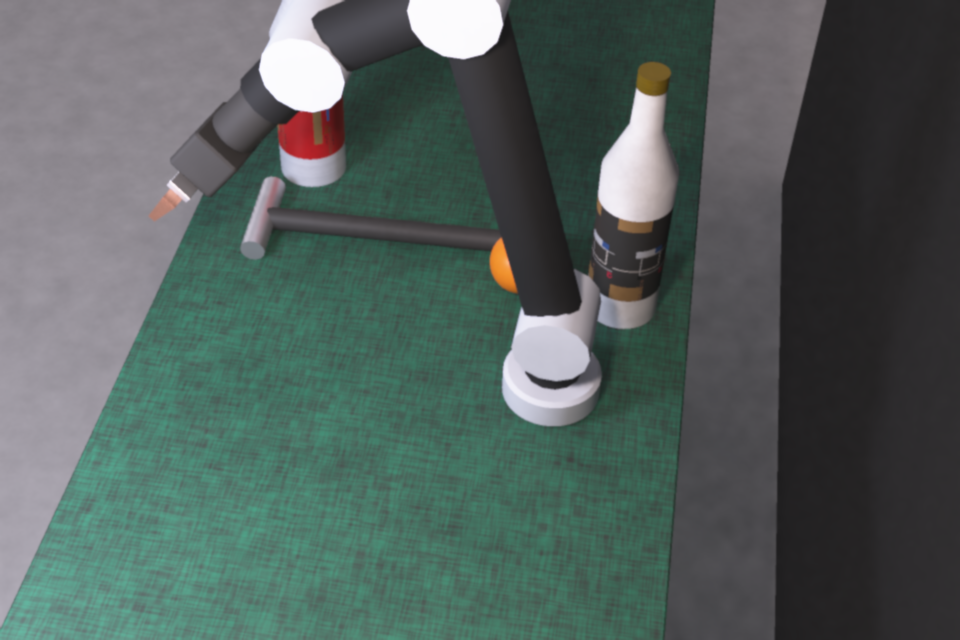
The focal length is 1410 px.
[request] How much distance separates the camera from the bottle located at (635, 208)?
[1] 33.4 feet [2] 17.1 feet [3] 4.5 feet [4] 8.7 feet
[reply] 3
[request] How far off is the hammer located at (351, 226) from pixel (658, 161)?
[1] 2.0 feet [2] 1.2 feet
[reply] 2
[request] The hammer located at (351, 226) is how far from the camera?
[1] 3.6 feet [2] 5.1 feet
[reply] 2
[request] From this vantage point, how far off is pixel (591, 336)?
[1] 4.3 feet [2] 6.6 feet
[reply] 1
[request] Give me the depth of pixel (630, 328).
[1] 4.9 feet [2] 3.4 feet
[reply] 1
[request] Which is nearest the camera out of pixel (239, 73) and pixel (892, 391)?
[1] pixel (239, 73) [2] pixel (892, 391)
[reply] 2
[request] Estimate, in the real 3D scene, the distance from pixel (239, 73) to the bottle located at (635, 208).
[1] 3.5 feet [2] 6.0 feet
[reply] 2
